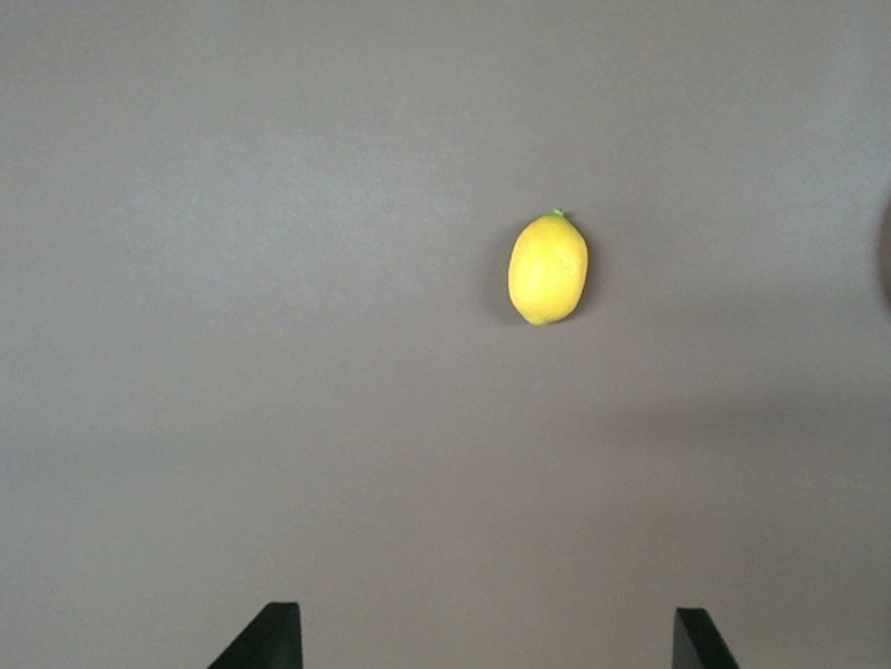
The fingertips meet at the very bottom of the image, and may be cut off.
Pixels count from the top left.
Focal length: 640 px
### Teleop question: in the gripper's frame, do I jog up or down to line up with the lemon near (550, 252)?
Up.

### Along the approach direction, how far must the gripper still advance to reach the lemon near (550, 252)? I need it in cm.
34.4cm.

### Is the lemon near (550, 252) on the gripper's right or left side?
Right.

